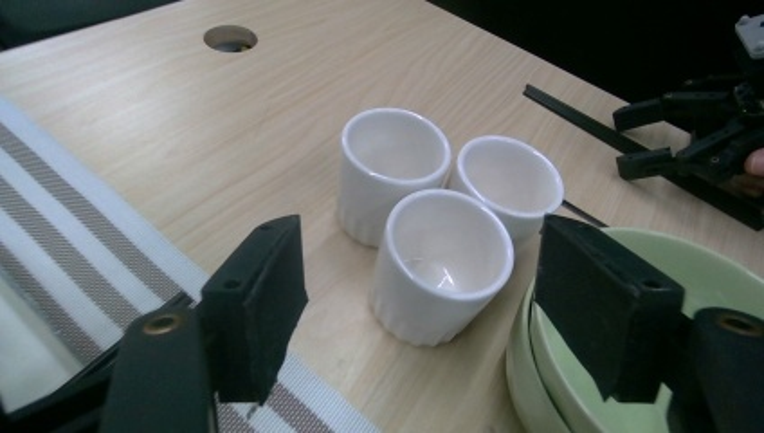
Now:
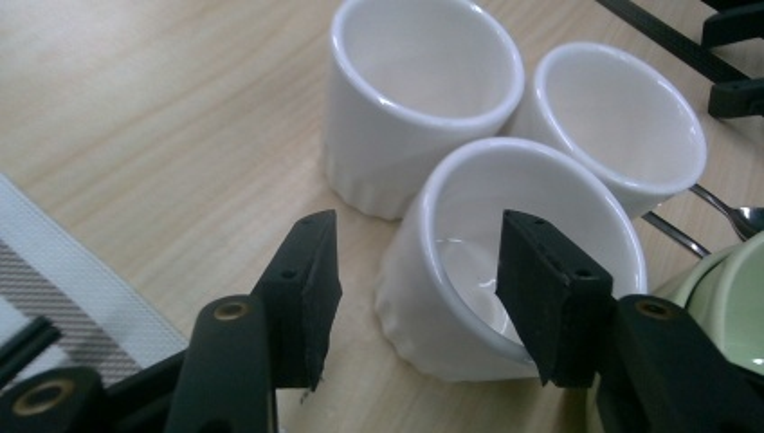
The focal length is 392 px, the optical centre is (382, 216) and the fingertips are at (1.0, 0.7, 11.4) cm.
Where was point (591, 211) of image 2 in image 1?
[486, 232]
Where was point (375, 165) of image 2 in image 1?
[366, 209]
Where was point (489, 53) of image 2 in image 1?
[430, 143]
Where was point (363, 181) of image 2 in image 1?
[361, 222]
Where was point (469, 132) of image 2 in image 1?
[414, 187]
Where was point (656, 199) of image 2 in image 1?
[530, 221]
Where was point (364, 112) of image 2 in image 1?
[357, 178]
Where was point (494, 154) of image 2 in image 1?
[425, 198]
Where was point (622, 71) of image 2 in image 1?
[511, 148]
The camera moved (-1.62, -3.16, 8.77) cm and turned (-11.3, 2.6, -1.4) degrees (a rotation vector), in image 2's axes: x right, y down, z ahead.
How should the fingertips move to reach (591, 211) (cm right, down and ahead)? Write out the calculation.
Match in image 1: (486, 232)
Lens distortion: small
With the camera's turn undone = (486, 232) rotated by (11.3, -2.6, 1.4) degrees = (469, 157)
Parallax in x = 469 - 591 = -122 px
Pixels from centre = 469 - 382 = 87 px
Depth = (focal length * move right - pixels from centre * move ahead) / parallax = (392 * (-1.62) - 87 * 8.77) / (-122) = (-635.04 - 762.99) / (-122) = -1398.03 / (-122) = 11.5 cm
Right of the camera = (x - centre x) * depth / focal length = (591 - 382) * 11.5 / 392 = 6.1 cm
Down from the camera = (y - centre y) * depth / focal length = (211 - 216) * 11.5 / 392 = -0.1 cm
Offset = (right, down, depth) - fingertips = (6.1, -0.1, 11.5) - (1.0, 0.7, 11.4) = (5.1, -0.8, 0.1) cm
Between the fingers? no
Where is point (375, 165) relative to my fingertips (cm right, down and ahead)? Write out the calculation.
Match in image 1: (366, 209)
Lens distortion: small
With the camera's turn undone = (366, 209) rotated by (11.3, -2.6, 1.4) degrees = (349, 130)
Parallax in y = 130 - 165 = -35 px
Pixels from centre = 130 - 216 = -86 px
Depth = (focal length * move down - pixels from centre * move ahead) / parallax = (392 * (-3.16) - (-86) * 8.77) / (-35) = (-1238.72 - (-754.22)) / (-35) = -484.5 / (-35) = 13.8 cm
Right of the camera = (x - centre x) * depth / focal length = (375 - 382) * 13.8 / 392 = -0.2 cm
Down from the camera = (y - centre y) * depth / focal length = (165 - 216) * 13.8 / 392 = -1.8 cm
Offset = (right, down, depth) - fingertips = (-0.2, -1.8, 13.8) - (1.0, 0.7, 11.4) = (-1.2, -2.5, 2.4) cm
Between the fingers? no
